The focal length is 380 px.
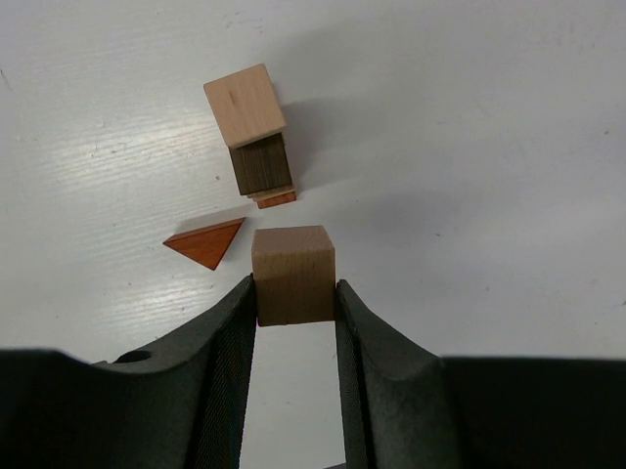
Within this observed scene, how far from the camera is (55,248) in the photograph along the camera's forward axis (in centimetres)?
29.5

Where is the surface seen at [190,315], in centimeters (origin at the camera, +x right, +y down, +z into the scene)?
(-10.0, 6.4, 31.4)

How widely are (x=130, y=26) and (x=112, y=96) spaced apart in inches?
1.97

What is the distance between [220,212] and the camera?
0.30m

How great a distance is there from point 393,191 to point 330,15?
0.455ft

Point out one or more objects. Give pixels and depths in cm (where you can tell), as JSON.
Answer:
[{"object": "reddish wedge", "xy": [207, 243], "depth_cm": 27.5}, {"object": "tan cube", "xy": [294, 273], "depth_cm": 13.8}, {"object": "wood block tower", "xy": [259, 147]}]

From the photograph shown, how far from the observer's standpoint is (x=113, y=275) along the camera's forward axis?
0.993ft

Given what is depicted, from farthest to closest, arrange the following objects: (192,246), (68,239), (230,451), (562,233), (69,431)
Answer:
(562,233)
(68,239)
(192,246)
(230,451)
(69,431)

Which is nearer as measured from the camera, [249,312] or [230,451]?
[230,451]

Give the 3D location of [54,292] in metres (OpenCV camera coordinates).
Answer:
(-0.205, 0.044, 0.302)

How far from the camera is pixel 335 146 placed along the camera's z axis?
0.971ft

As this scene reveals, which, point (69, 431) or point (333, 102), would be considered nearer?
point (69, 431)

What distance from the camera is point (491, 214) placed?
1.038 feet

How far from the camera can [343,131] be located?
11.58 inches

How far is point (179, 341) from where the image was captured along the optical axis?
8.4 centimetres

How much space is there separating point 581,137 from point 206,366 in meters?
0.35

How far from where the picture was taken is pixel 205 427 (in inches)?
3.07

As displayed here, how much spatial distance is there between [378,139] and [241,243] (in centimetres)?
13.5
